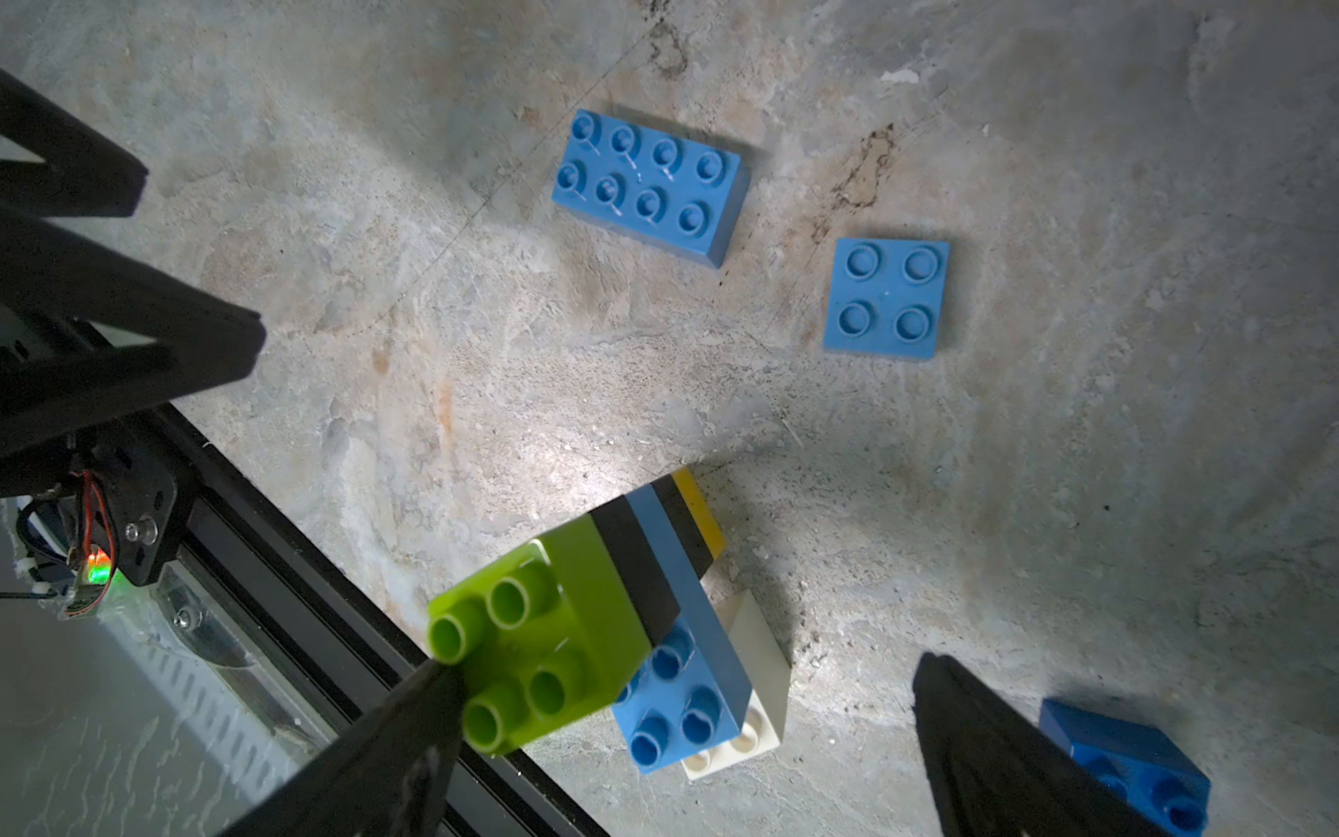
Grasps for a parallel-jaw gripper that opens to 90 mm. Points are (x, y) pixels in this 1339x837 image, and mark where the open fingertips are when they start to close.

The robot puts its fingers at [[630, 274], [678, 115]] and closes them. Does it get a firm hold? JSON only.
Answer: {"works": true}

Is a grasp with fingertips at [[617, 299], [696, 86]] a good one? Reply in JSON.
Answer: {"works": true}

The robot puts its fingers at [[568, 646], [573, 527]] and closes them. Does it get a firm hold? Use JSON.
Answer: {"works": false, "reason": "too_narrow"}

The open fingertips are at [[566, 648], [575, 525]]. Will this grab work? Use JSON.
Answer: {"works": false, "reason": "too_narrow"}

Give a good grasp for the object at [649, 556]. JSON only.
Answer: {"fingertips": [[494, 525], [713, 828]]}

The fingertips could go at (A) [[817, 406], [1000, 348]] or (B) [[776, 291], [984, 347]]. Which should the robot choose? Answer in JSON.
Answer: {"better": "B", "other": "slips"}

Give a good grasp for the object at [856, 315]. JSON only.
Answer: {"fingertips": [[794, 297], [972, 310]]}

